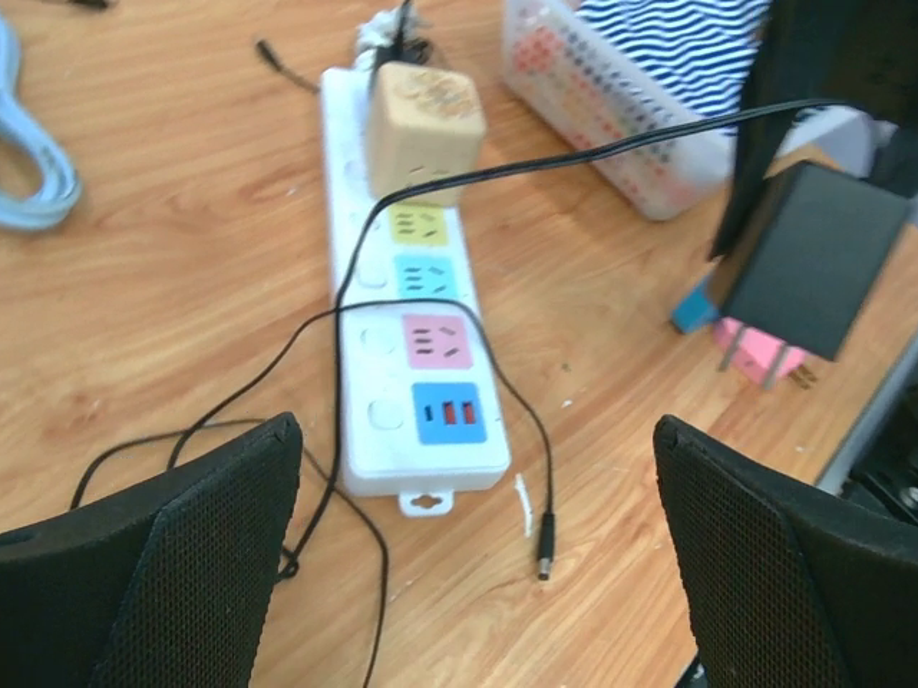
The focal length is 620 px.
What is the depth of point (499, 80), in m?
0.537
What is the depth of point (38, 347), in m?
0.293
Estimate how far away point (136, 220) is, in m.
0.348
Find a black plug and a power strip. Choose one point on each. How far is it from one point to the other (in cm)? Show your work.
Black plug: at (793, 278), depth ≈ 15.4 cm
Power strip: at (422, 423), depth ≈ 29.7 cm
Gap in the image plane ≈ 11.8 cm
Depth gap = 29.7 - 15.4 = 14.3 cm
Distance = sqrt(gap in the image plane^2 + depth gap^2) = sqrt(11.8^2 + 14.3^2) = 18.5 cm
